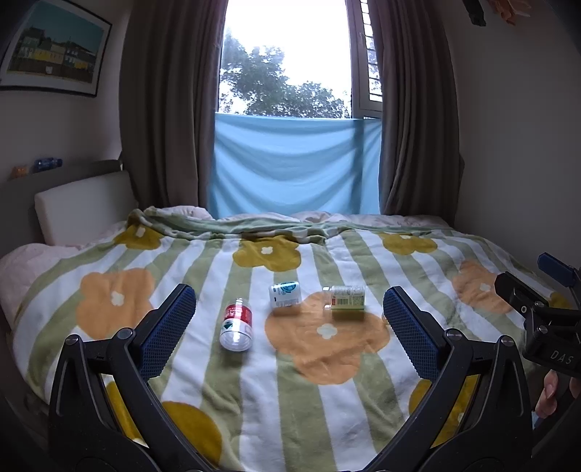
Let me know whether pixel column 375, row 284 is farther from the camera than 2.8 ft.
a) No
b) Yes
a)
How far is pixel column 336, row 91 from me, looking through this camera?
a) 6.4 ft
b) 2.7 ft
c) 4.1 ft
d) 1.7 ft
c)
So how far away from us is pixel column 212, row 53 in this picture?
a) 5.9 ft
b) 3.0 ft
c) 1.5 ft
b)
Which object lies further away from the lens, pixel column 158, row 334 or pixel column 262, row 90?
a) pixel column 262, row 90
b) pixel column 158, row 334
a)
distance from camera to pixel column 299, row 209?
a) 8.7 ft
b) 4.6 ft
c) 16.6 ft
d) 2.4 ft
b)
